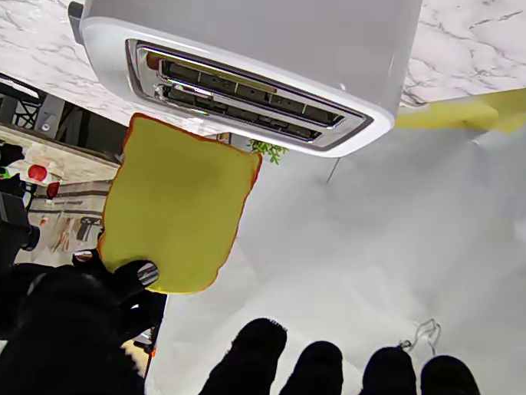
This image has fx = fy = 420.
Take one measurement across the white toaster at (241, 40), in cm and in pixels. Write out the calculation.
Actual size ≈ 21.7 cm
Edges: (81, 40), (412, 40)
Size in the image = 412 - 81 = 331 px
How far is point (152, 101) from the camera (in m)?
0.350
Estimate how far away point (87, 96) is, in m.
0.881
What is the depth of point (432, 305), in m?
0.823
